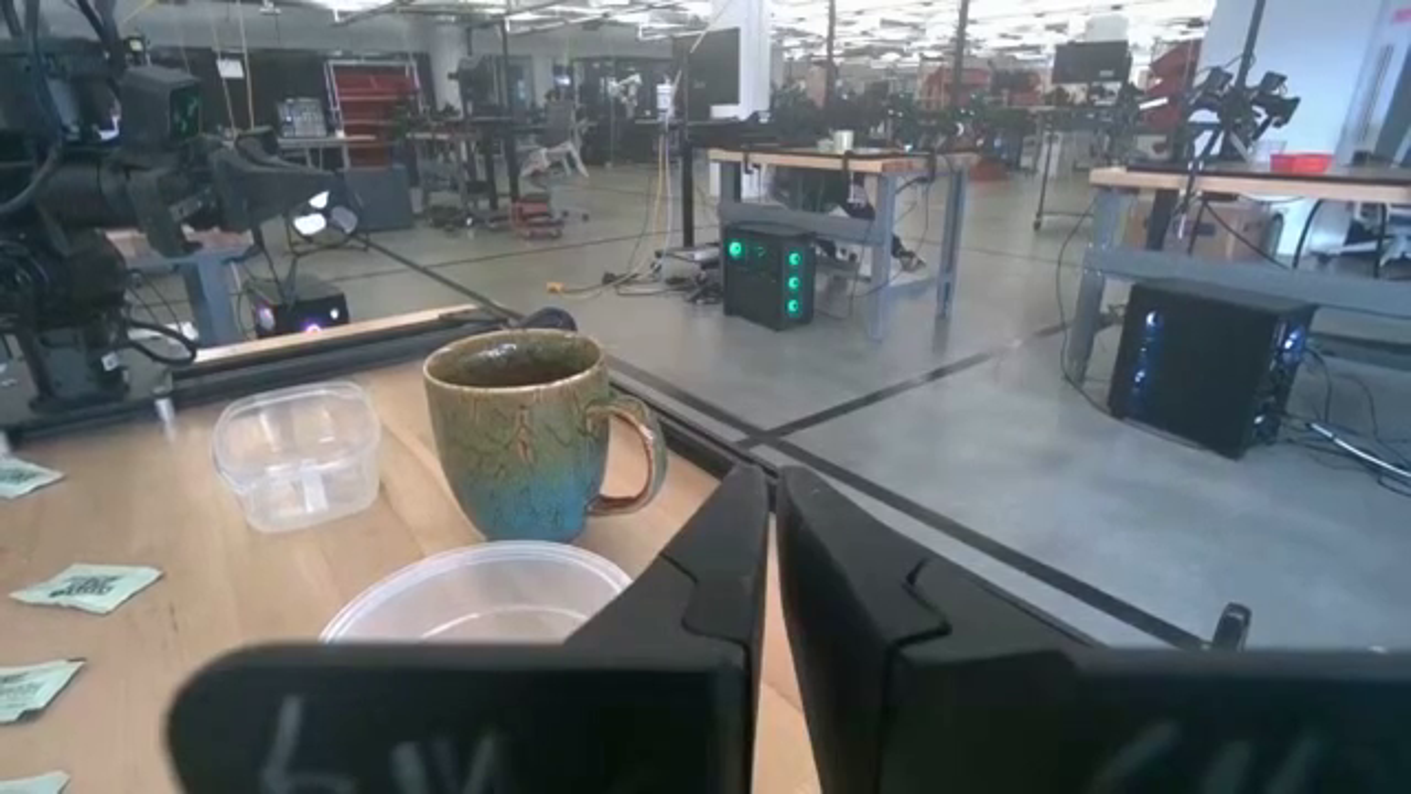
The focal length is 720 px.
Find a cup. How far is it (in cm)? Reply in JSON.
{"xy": [521, 400], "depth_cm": 36.1}
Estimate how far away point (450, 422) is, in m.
0.376
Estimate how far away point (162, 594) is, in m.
0.390
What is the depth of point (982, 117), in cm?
409.4
